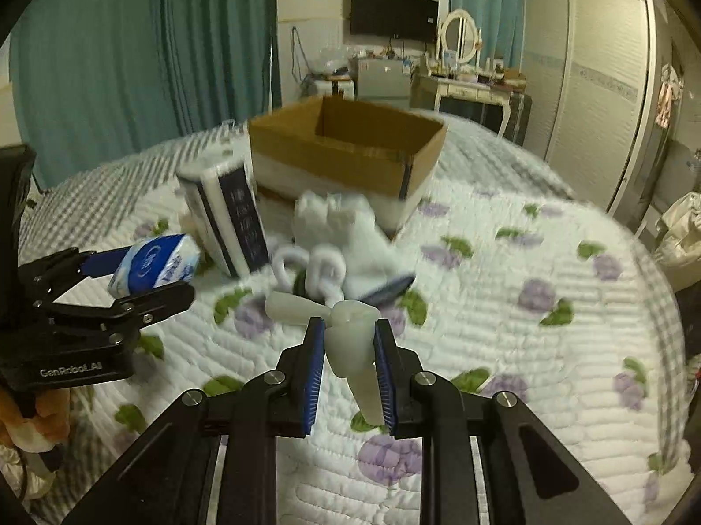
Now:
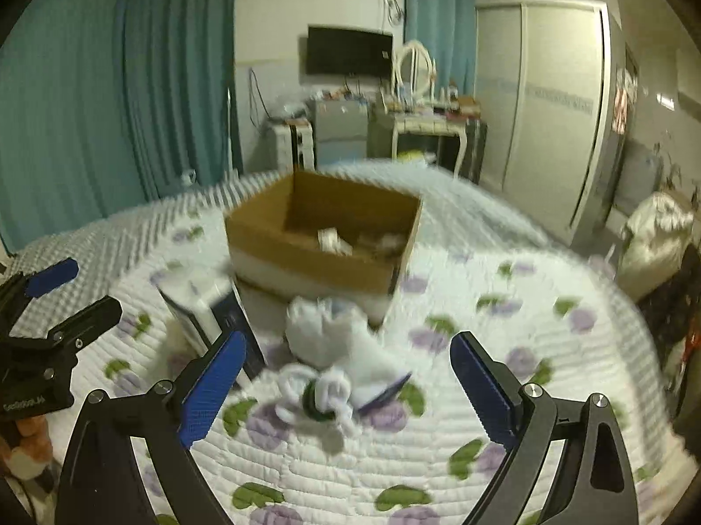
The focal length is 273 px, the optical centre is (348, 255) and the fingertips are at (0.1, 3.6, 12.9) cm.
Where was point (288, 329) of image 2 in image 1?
[294, 223]
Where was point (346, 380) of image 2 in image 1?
[340, 261]
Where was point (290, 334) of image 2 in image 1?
[296, 229]
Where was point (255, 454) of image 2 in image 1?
[236, 344]
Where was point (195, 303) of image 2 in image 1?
[204, 171]
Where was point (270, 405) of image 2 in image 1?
[264, 295]
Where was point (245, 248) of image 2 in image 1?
[265, 150]
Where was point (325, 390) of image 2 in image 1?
[316, 271]
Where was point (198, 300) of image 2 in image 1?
[207, 169]
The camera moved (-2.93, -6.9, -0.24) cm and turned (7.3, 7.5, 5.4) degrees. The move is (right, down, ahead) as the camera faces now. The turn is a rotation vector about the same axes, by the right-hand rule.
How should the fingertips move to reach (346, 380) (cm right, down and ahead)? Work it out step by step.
Same point in image 1: (340, 261)
Lens distortion: too large to triangulate
Estimated depth ≈ 19.9 cm
Right of the camera ≈ -0.2 cm
Down from the camera ≈ 9.9 cm
From the fingertips = (right, down, depth) - fingertips = (-0.2, 9.9, 19.9) - (0.1, 3.6, 12.9) = (-0.3, 6.3, 7.0) cm
Would closing now pinch that exact spot? no
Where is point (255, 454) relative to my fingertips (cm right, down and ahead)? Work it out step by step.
Same point in image 1: (236, 344)
Lens distortion: too large to triangulate
Estimated depth ≈ 18.7 cm
Right of the camera ≈ -8.4 cm
Down from the camera ≈ 18.1 cm
From the fingertips = (right, down, depth) - fingertips = (-8.4, 18.1, 18.7) - (0.1, 3.6, 12.9) = (-8.5, 14.5, 5.8) cm
Would closing now pinch that exact spot? no
